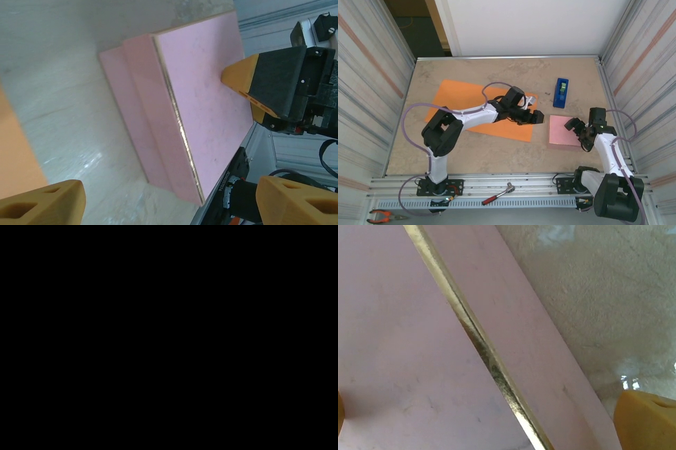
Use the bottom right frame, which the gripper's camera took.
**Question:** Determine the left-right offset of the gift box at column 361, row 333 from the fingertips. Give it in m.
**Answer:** 0.038m left

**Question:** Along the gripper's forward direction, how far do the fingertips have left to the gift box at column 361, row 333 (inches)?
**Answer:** around 0.2in

